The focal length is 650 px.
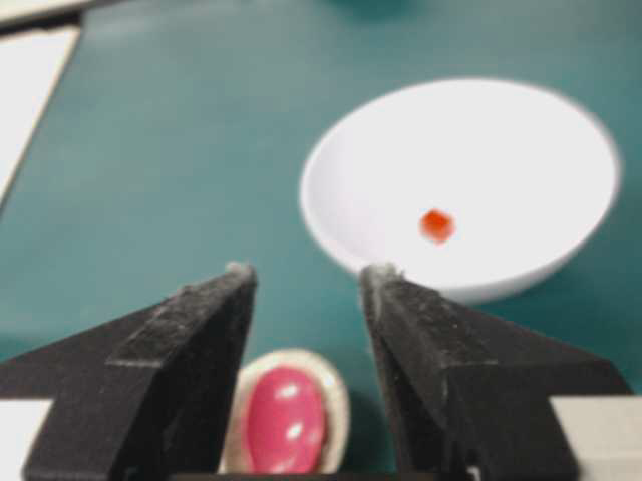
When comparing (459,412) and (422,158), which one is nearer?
(459,412)

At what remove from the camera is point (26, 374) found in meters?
0.081

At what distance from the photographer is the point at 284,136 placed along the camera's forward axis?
504 millimetres

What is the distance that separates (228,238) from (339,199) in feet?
0.339

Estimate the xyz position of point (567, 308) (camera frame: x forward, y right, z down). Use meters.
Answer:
(0.338, 0.130, 0.030)

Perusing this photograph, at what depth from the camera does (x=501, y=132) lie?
0.391 metres

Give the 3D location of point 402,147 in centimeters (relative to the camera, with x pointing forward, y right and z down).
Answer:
(39.8, 5.2, -6.2)

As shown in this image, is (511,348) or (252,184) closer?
(511,348)

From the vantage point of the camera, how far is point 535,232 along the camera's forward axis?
0.355 metres

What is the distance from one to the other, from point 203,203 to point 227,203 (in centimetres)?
1.9

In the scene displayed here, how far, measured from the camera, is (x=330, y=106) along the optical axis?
0.519 m

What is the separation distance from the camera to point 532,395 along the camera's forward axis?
3.04 inches

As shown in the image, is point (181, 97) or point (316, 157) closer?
point (316, 157)

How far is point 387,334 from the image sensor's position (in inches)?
4.80

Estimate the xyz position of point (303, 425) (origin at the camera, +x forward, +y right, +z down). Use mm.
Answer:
(287, -6, 77)

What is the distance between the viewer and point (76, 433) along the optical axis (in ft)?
0.248

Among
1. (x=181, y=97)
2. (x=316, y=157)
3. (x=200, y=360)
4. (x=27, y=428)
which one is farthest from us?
(x=181, y=97)

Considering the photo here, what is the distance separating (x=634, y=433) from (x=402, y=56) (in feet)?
1.666

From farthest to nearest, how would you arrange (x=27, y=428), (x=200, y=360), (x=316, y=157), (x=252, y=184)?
(x=252, y=184) → (x=316, y=157) → (x=200, y=360) → (x=27, y=428)

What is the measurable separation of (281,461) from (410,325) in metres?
0.195

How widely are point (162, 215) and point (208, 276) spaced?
0.263 ft

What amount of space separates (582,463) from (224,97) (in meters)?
0.526

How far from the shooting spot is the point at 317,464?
27.6 centimetres
